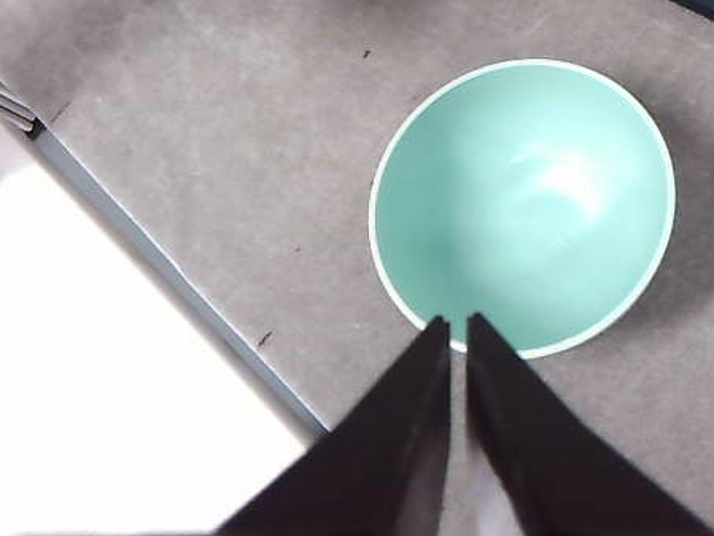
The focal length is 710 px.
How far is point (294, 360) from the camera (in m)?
0.342
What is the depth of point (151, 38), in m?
0.457
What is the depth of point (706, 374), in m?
0.282
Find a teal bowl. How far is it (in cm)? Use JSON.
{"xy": [522, 209], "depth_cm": 32.9}
